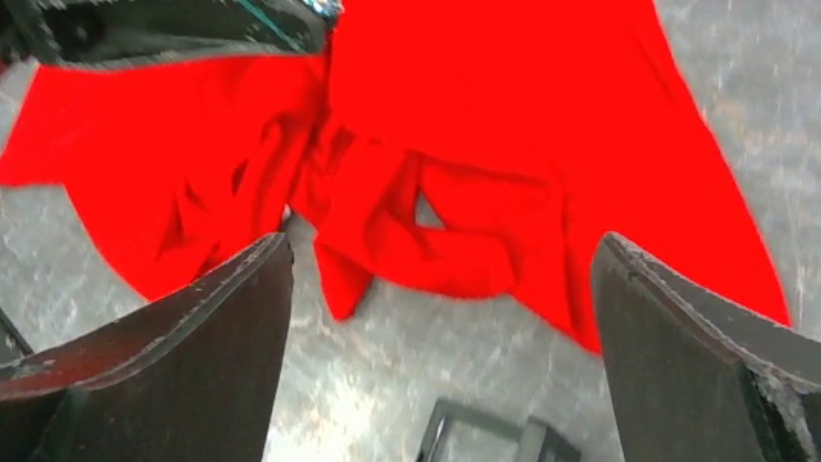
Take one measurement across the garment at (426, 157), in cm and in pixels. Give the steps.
True span ≈ 38.6 cm
Edges: (123, 276), (671, 62)
Span in the image = sqrt((671 - 123)^2 + (276 - 62)^2) = 588 px
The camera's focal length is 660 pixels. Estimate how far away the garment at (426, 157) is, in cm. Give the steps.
Depth = focal length * true span / span in the image = 660 * 38.6 / 588 = 43.3 cm
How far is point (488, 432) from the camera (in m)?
0.354
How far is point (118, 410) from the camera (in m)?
0.070
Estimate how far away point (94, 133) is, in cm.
47.5
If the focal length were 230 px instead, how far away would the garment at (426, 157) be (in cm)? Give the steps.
Depth = focal length * true span / span in the image = 230 * 38.6 / 588 = 15.1 cm
